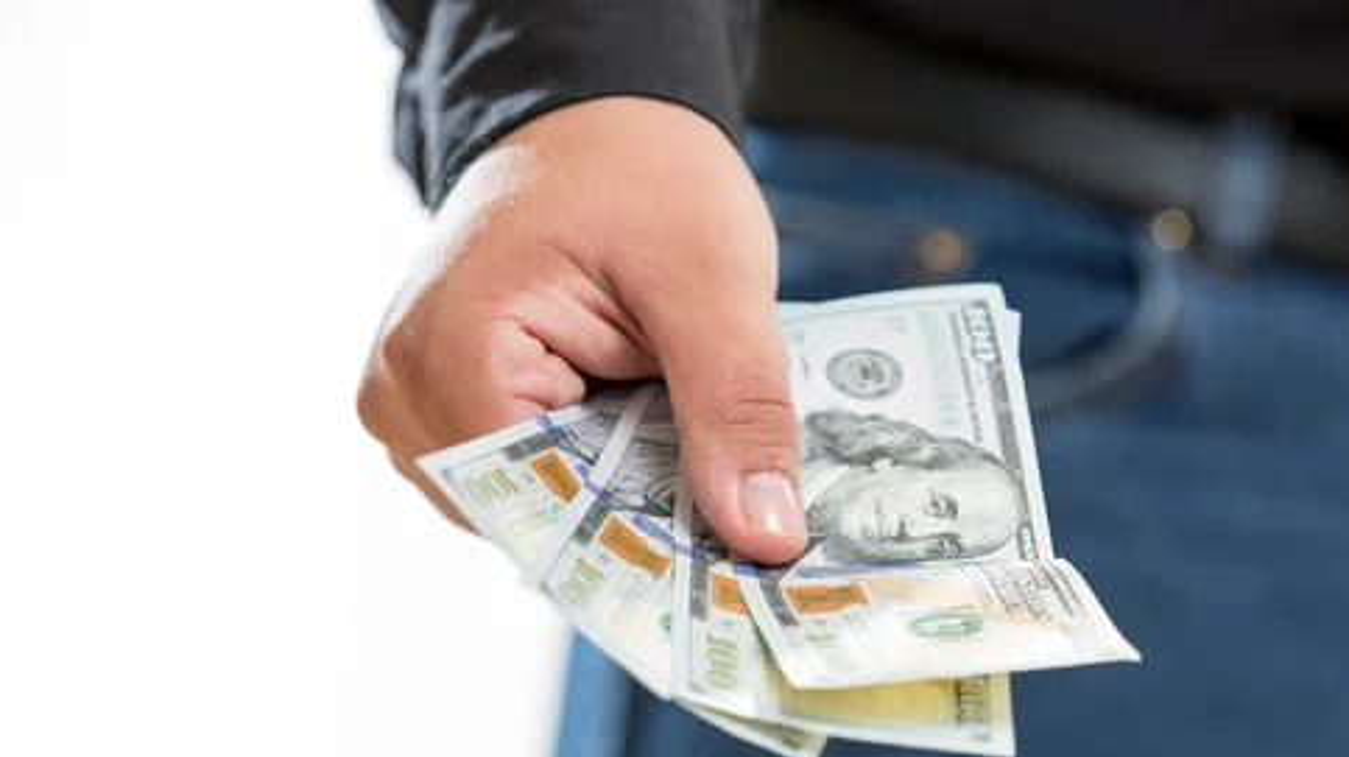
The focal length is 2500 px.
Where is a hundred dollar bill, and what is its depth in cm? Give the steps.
Location: (920, 504)
Endpoints: (889, 294), (945, 677)
Size in the image = sqrt((945 - 889)^2 + (677 - 294)^2) = 387 px
Actual size: about 7.6 cm
Distance = focal length * actual size / size in the image = 2500 * 7.6 / 387 = 49.1 cm
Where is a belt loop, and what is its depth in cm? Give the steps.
Location: (1241, 191)
Endpoints: (1224, 266), (1258, 115)
Size in the image = sqrt((1258 - 1224)^2 + (266 - 115)^2) = 155 px
Actual size: about 4.5 cm
Distance = focal length * actual size / size in the image = 2500 * 4.5 / 155 = 72.6 cm
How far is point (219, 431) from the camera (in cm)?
72.5
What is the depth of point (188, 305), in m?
0.705
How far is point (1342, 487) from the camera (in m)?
0.727
